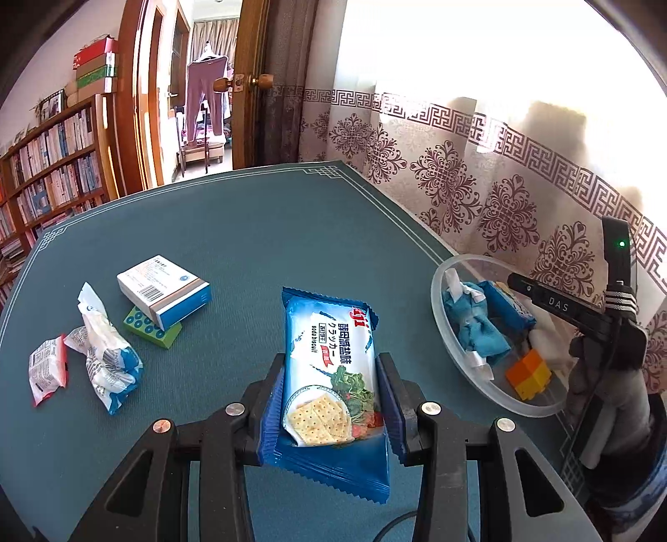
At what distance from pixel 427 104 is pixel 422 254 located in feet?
1.010

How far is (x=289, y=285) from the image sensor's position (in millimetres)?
269

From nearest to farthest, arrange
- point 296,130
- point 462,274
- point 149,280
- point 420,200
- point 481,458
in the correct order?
point 481,458, point 149,280, point 462,274, point 420,200, point 296,130

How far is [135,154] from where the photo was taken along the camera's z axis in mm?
915

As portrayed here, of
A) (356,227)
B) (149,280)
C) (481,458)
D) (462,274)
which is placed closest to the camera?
(481,458)

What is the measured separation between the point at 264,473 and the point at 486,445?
0.150 metres

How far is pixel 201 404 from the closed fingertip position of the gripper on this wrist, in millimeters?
124

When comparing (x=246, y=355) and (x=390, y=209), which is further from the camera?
(x=390, y=209)

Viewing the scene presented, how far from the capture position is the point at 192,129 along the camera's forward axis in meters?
1.996

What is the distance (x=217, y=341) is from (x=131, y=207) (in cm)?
36.7

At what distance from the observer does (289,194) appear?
1.367 ft

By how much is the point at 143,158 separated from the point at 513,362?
171.2cm

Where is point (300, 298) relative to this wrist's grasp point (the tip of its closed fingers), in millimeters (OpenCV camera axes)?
(-18, -32, 2)

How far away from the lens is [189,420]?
0.157 metres

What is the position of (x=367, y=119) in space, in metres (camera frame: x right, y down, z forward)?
(0.090, -0.501, 0.612)

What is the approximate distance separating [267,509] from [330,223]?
0.349 metres

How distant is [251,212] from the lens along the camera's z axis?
363 millimetres

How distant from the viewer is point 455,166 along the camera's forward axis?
0.424 meters

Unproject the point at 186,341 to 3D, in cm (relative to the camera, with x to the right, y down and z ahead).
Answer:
(-13.7, 4.4, 20.5)

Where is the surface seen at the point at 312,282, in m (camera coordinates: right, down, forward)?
(-0.026, -0.012, 0.278)

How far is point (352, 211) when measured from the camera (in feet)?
1.315

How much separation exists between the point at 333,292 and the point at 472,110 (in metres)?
0.420

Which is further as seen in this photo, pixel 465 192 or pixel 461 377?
pixel 465 192

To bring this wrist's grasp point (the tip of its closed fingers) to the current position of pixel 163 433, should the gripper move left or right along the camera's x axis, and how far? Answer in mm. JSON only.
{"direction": "left", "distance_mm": 53}

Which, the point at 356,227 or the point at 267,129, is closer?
the point at 356,227

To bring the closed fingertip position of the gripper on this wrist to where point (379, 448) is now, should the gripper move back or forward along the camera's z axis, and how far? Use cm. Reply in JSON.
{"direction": "back", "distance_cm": 4.1}

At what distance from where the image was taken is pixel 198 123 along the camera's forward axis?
6.624ft
